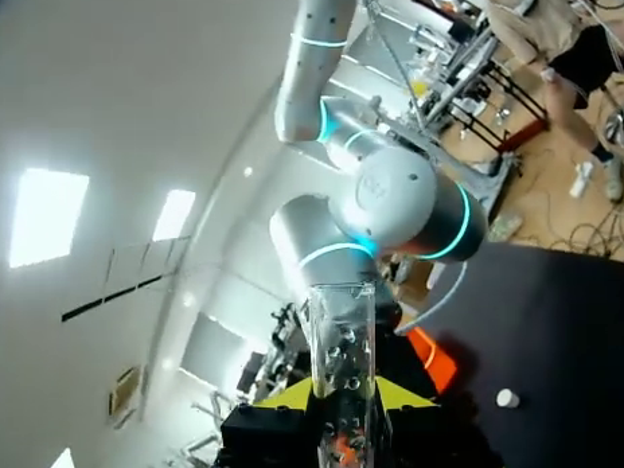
Q: I want to know how far the spot at (x=409, y=139) is from the camera. (Unit: metres) A rough figure will do. Return JSON.
A: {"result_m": 2.2}
Q: The spot at (x=366, y=89) closer than 3 m to the lens? Return JSON.
A: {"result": false}
Q: Give the 3D distance separating the spot at (x=366, y=89) and the spot at (x=128, y=191). (Unit: metres) A rough figure will do. Return JSON.
A: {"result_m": 4.9}
Q: Where along the depth axis is the spot at (x=128, y=191), counting from the camera, in metres? A rough figure will do. Return JSON.
A: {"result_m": 2.0}
Q: Let me know the depth of the spot at (x=195, y=223). (Unit: metres) A rough figure will do. Return JSON.
A: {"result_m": 3.7}
Q: how far is it the spot at (x=102, y=342) to the spot at (x=222, y=125)
(Unit: metres) A rough figure will do. Return JSON.
A: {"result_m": 2.7}
Q: Could you estimate how far the spot at (x=222, y=125) is from the camera, in metres? A rough figure will do. Return JSON.
A: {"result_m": 3.0}
